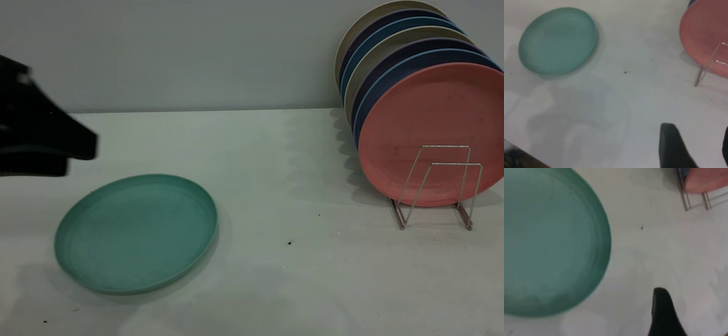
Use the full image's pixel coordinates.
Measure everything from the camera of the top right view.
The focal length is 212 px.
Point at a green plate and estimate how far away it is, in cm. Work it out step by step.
Pixel: (558, 40)
Edges: (523, 65), (592, 19)
Span in pixels = √((592 − 523)² + (65 − 19)²) = 83 px
Real span ≈ 20.2 cm
Distance = focal length × real span ÷ span in pixels = 212 × 20.2 ÷ 83 = 51.6 cm
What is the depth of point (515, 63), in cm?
54.8
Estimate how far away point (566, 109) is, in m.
0.463
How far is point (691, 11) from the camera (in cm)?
41.0
